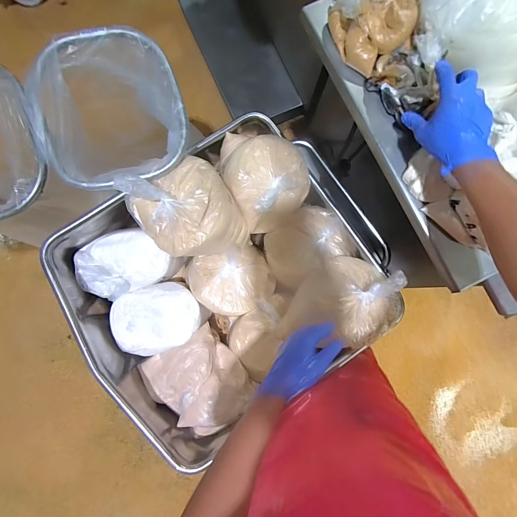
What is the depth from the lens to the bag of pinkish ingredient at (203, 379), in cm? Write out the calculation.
Edge pixels: (173, 347), (226, 427)
Physical size across the view ≈ 25.5 cm
Apparent size = √((226 - 173)² + (427 - 347)²) = 96 px
Focal length ≈ 310 px
Depth = focal length × physical size / apparent size = 310 × 25.5 / 96 = 82.3 cm
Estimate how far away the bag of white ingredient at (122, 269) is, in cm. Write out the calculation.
Edge pixels: (91, 293), (182, 258)
Physical size across the view ≈ 28.1 cm
Apparent size = √((182 - 91)² + (293 - 258)²) = 97 px
Depth = focal length × physical size / apparent size = 310 × 28.1 / 97 = 89.8 cm
